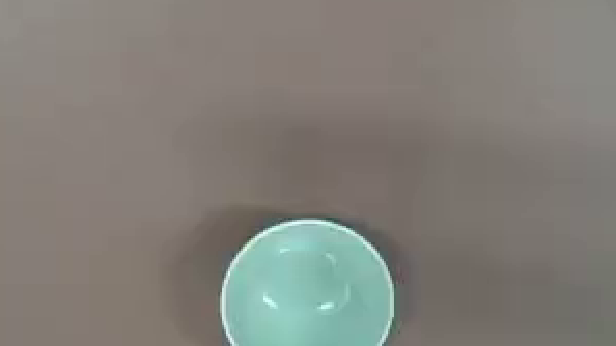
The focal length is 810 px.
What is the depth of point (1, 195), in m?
0.608
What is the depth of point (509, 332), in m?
0.613
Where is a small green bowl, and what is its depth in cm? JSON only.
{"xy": [305, 291], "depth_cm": 59.4}
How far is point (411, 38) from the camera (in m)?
0.586
